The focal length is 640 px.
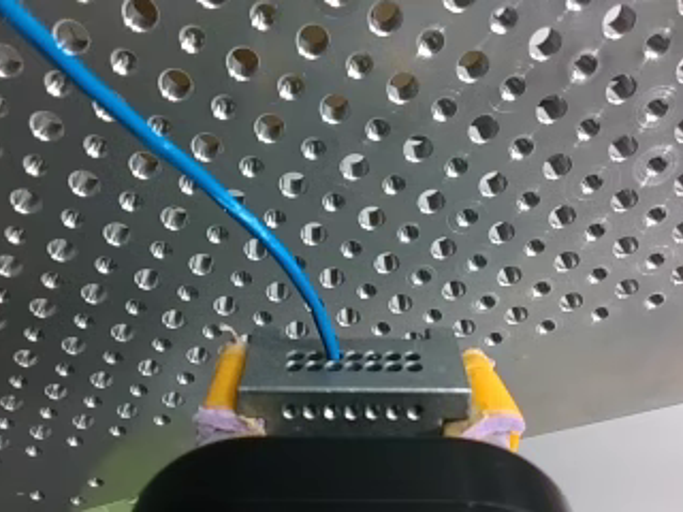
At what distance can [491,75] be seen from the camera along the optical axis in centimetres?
18.3

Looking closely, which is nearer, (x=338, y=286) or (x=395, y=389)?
(x=395, y=389)

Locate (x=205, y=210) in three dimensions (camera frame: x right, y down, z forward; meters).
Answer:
(-0.043, -0.015, 0.206)

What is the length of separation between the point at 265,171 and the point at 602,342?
0.150 metres

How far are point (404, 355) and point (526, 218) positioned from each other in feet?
0.374

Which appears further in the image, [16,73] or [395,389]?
[16,73]

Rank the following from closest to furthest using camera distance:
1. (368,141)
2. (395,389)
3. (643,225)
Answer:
1. (395,389)
2. (368,141)
3. (643,225)

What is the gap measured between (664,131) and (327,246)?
0.110 metres

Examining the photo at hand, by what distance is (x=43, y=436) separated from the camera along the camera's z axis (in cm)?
27.2

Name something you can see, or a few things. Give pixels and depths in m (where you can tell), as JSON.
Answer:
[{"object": "thin blue cable", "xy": [214, 180]}, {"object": "perforated table", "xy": [556, 161], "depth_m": 0.207}]

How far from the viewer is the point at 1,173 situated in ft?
0.640

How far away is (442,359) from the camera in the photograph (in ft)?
0.375

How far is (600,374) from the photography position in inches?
10.37

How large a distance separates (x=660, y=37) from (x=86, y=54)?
6.17 inches

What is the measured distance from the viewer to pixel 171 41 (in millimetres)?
173

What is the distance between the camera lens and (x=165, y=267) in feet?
0.720

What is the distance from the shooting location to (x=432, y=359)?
115 mm

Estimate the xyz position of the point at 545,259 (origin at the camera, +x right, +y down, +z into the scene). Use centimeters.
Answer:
(7.1, 0.1, 22.4)
